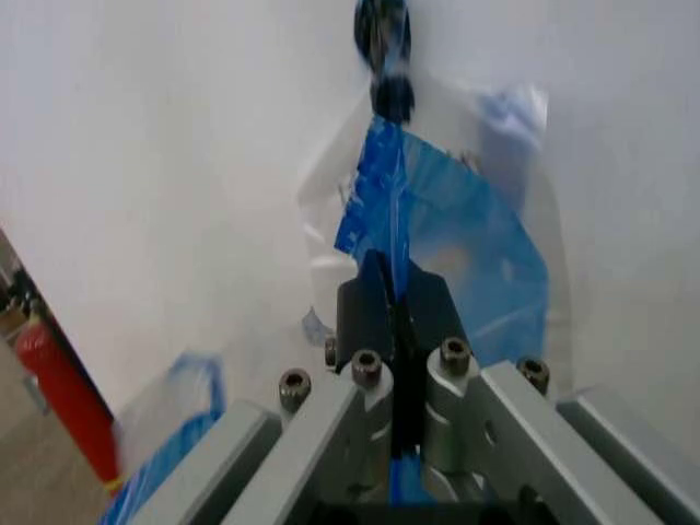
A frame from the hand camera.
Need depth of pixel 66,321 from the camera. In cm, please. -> 73.9
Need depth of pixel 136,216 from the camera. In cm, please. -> 55.0
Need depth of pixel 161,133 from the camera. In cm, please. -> 47.4
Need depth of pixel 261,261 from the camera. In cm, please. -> 50.0
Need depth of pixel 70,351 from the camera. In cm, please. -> 79.4
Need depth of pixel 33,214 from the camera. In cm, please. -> 63.6
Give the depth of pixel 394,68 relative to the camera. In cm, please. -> 33.3
